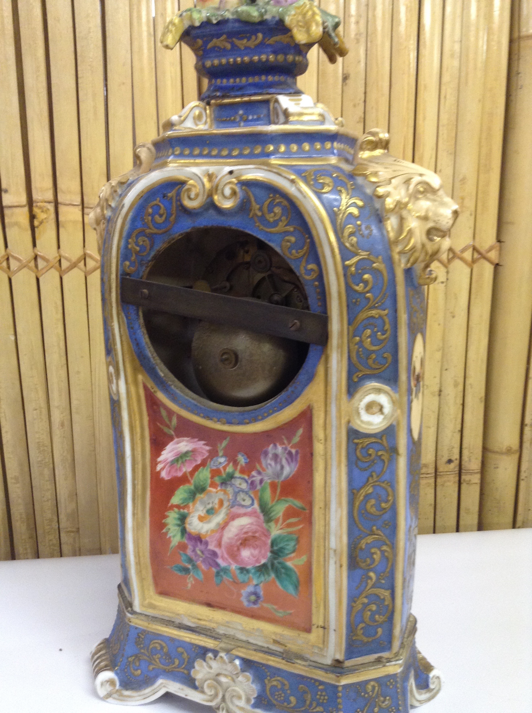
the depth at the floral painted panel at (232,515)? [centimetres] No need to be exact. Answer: Approximately 49 cm.
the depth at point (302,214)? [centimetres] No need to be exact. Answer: Approximately 44 cm.
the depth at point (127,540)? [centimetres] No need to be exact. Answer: Approximately 51 cm.
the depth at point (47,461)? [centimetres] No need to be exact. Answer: Approximately 66 cm.
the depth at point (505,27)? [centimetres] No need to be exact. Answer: Approximately 61 cm.
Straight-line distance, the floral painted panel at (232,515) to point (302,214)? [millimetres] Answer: I get 150 mm.
